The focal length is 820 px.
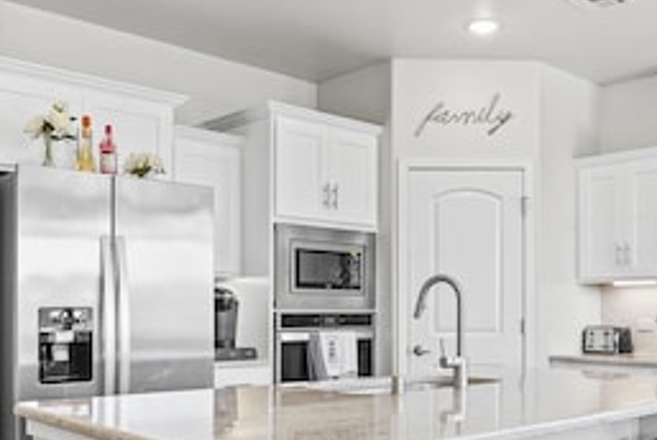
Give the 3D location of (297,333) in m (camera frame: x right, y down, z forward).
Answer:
(-0.16, 0.66, 4.72)

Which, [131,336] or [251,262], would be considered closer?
[131,336]

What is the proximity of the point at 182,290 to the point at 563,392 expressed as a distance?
200cm

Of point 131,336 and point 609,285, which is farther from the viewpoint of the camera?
point 609,285

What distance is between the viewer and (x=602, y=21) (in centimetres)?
441

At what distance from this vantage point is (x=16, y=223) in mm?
3470

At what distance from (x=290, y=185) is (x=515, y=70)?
5.19 feet

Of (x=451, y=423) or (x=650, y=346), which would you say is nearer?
(x=451, y=423)

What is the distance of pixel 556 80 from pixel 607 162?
63 centimetres

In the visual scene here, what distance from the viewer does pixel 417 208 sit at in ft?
16.5

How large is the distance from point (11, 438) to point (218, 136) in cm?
212

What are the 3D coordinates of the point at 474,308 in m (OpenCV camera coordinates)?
(0.90, 0.54, 4.95)

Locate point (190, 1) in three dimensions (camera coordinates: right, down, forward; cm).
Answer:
(-66, -106, 440)

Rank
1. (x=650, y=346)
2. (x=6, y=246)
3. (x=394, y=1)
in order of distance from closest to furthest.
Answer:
(x=6, y=246), (x=394, y=1), (x=650, y=346)

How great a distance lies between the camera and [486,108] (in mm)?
5125

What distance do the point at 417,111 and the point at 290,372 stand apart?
176 centimetres

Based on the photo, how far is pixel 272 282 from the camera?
469cm

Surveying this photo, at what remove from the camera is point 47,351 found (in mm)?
3482

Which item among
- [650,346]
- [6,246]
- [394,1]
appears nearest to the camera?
[6,246]

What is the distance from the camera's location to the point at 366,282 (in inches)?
201

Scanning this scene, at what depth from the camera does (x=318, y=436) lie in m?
1.69

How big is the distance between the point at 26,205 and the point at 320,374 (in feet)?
5.86

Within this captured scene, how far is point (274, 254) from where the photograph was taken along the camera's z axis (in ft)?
15.4
